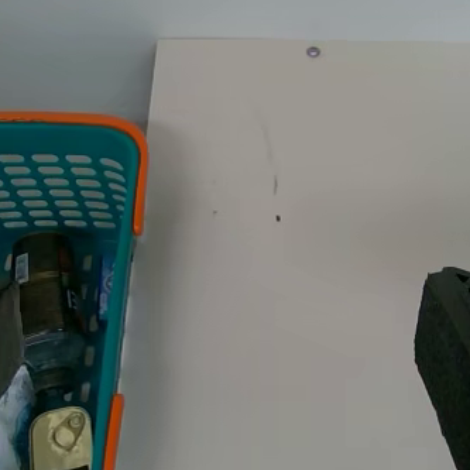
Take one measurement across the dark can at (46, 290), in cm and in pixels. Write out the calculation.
Real span ≈ 16.7 cm
Edges: (38, 233), (63, 393)
Span in the image = √((63 - 38)² + (393 - 233)²) = 162 px
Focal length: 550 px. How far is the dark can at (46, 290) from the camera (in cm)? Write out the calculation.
Depth = focal length × real span / span in the image = 550 × 16.7 / 162 = 56.7 cm
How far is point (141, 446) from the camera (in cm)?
41.2
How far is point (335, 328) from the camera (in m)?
0.457
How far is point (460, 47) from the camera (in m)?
0.605
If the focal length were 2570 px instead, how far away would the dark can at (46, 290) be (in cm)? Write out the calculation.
Depth = focal length × real span / span in the image = 2570 × 16.7 / 162 = 264.9 cm
